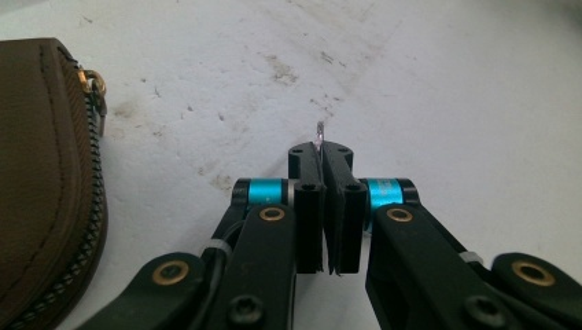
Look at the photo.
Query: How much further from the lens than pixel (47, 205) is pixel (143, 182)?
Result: 1.6 inches, approximately.
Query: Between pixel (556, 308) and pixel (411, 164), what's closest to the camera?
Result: Going with pixel (556, 308).
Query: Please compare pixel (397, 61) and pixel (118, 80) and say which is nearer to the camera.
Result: Pixel (118, 80) is nearer.
